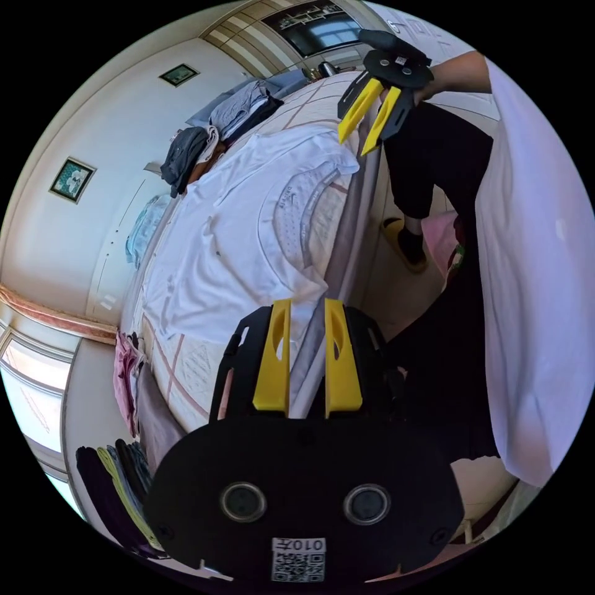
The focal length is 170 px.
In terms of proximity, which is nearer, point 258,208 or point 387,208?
point 258,208

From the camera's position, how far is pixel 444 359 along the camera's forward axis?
163mm

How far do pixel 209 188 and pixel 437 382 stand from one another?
74.3cm

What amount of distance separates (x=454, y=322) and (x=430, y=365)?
0.06 meters

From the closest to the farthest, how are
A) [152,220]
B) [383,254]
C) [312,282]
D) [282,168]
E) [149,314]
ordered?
[312,282] < [282,168] < [149,314] < [383,254] < [152,220]

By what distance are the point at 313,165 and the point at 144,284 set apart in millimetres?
1033

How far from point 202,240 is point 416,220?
66.2cm

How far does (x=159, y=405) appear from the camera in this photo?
0.843ft

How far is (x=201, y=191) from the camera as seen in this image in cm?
52.3

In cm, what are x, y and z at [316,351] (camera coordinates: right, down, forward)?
(2.6, 7.2, 26.5)

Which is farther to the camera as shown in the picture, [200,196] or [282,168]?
[200,196]

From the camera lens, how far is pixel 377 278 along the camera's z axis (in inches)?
29.72

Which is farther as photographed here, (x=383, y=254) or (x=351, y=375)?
(x=383, y=254)

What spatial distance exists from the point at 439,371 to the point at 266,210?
1.060 feet

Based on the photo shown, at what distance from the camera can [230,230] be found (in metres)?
0.27

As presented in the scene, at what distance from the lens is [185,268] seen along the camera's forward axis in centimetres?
30.6

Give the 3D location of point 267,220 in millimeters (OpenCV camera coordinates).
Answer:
(-46, -120, 233)

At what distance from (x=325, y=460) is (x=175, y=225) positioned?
35.15 inches

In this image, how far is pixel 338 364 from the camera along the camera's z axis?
7.7 centimetres

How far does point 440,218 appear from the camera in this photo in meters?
0.35

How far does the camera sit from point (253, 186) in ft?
0.91

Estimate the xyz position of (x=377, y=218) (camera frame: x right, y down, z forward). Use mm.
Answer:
(404, -447, 794)

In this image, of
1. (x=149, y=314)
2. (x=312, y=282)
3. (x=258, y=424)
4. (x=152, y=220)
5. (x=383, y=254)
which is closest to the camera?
(x=258, y=424)
